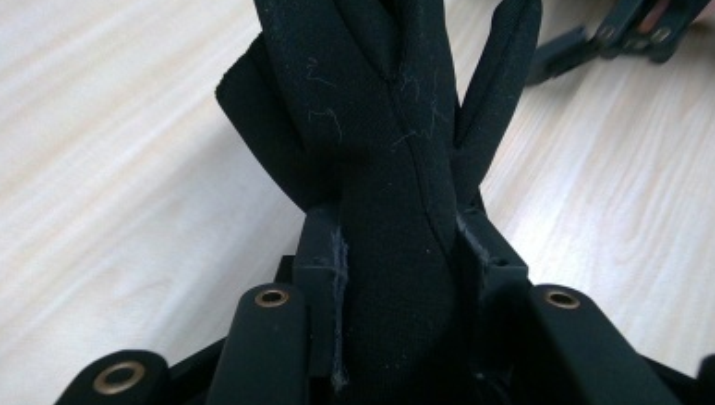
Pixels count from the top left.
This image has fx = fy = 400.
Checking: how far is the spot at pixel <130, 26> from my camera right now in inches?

8.6

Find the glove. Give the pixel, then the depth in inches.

<381, 98>, 3.6 inches

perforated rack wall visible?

no

